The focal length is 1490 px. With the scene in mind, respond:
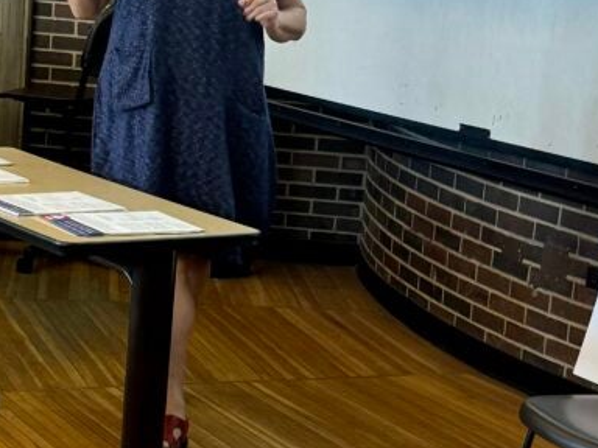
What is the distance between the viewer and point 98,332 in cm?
493

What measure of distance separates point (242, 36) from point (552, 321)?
1.46 metres

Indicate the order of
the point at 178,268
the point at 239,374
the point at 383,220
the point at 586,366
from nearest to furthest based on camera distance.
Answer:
the point at 586,366
the point at 178,268
the point at 239,374
the point at 383,220

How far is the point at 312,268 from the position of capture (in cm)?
620

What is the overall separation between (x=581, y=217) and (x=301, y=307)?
4.72ft

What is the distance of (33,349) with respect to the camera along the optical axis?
183 inches

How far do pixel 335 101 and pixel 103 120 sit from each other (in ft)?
4.76

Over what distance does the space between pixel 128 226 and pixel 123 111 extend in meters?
0.75

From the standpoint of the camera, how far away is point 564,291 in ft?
14.7

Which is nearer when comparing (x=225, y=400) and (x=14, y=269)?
(x=225, y=400)

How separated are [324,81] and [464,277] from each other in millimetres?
835

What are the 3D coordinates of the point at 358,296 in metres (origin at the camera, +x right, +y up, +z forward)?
(0.23, -0.28, 5.77)

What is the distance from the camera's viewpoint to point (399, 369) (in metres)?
4.84

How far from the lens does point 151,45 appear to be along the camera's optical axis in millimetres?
3617

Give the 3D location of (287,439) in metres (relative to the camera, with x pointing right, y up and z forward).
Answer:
(-0.03, -0.59, 4.05)

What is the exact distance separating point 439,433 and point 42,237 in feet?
5.62

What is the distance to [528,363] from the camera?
15.2 feet

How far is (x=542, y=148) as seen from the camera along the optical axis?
4205 mm

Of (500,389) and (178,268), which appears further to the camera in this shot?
(500,389)

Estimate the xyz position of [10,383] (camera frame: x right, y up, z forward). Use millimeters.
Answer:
(-837, -463, 4284)

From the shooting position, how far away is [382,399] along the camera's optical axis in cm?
450

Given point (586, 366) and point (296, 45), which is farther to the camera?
point (296, 45)

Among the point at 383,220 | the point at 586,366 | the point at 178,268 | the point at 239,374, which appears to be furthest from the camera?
the point at 383,220
